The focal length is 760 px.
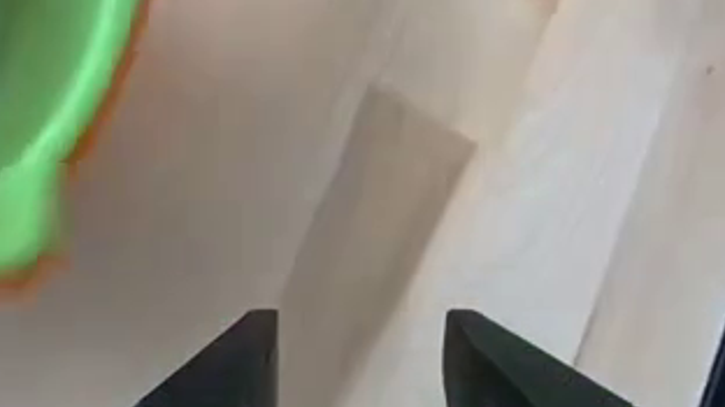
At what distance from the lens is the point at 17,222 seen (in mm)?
74

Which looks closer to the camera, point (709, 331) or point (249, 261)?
point (249, 261)

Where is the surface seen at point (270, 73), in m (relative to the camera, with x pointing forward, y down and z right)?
(0.151, -0.026, -0.019)

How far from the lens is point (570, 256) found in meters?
0.193

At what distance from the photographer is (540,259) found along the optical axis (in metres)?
0.188

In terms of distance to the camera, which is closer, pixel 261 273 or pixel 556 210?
pixel 261 273

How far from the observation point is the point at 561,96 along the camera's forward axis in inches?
7.42

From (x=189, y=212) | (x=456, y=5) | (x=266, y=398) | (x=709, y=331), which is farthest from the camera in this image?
(x=709, y=331)

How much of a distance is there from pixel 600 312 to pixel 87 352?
12.9 centimetres

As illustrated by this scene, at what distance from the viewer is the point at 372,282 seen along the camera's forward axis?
0.165 m

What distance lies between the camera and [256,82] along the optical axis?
5.90 inches

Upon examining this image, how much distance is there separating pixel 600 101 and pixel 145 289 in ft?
0.401

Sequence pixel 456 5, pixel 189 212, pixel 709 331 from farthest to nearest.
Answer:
pixel 709 331 → pixel 456 5 → pixel 189 212

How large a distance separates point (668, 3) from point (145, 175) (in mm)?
146

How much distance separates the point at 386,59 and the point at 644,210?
8.7cm

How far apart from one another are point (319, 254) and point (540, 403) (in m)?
0.087

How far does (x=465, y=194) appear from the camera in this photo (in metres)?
0.176

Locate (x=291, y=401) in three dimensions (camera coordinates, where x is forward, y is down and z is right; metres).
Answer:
(0.157, 0.042, -0.015)

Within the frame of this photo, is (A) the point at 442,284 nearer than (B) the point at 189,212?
No

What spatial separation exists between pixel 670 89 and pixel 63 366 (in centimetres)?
16.6

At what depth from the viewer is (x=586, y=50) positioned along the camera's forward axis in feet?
0.630

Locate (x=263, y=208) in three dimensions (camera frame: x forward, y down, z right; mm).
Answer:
(152, 1, -20)

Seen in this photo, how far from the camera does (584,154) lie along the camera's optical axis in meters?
0.193
